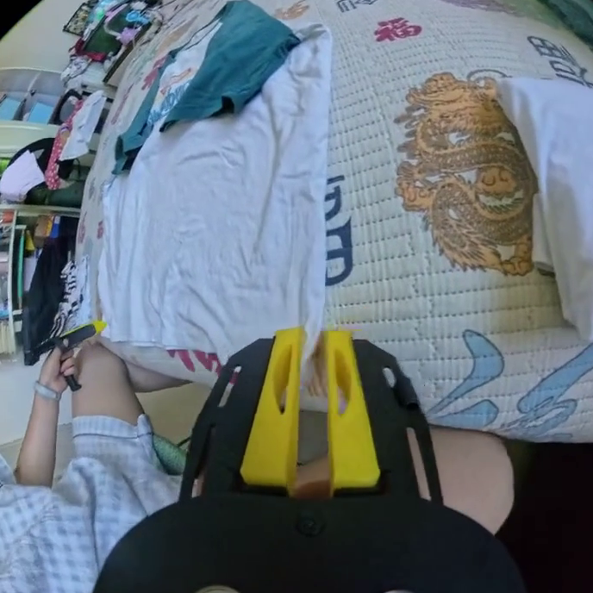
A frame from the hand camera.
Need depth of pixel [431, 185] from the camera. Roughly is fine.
Somewhere near 15 centimeters.
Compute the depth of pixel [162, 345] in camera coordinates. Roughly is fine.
It's roughly 34 centimeters from the lens.
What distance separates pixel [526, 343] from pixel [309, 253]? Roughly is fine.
Best guess: 18 centimeters.
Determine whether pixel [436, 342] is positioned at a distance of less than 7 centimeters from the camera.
no
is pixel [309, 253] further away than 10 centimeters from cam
yes
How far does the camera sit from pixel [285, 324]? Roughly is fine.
21 centimeters or so.
